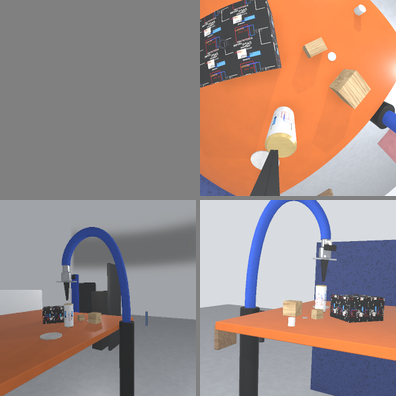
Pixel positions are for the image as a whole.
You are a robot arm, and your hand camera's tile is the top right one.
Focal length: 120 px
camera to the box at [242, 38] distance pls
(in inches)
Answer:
Estimated at 6.3 inches.
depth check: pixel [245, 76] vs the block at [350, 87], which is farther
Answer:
Pixel [245, 76] is more distant.
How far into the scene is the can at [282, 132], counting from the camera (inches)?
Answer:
6.9 inches.
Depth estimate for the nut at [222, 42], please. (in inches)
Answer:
Close to 6.1 inches.
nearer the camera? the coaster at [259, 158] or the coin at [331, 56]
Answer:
The coin sits closer.
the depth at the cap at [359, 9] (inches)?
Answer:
The depth is 8.6 inches.
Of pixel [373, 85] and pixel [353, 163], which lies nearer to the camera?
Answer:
The closer one is pixel [373, 85].
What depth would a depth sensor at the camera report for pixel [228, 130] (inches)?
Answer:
Around 12.1 inches.
